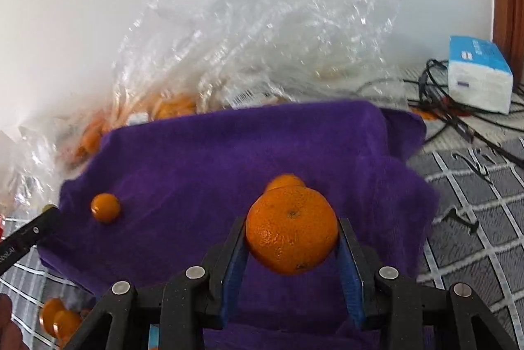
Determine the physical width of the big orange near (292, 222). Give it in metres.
0.040
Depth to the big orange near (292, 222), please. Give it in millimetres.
101
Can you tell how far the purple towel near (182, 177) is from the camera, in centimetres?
24.4
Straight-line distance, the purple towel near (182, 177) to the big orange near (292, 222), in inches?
7.1
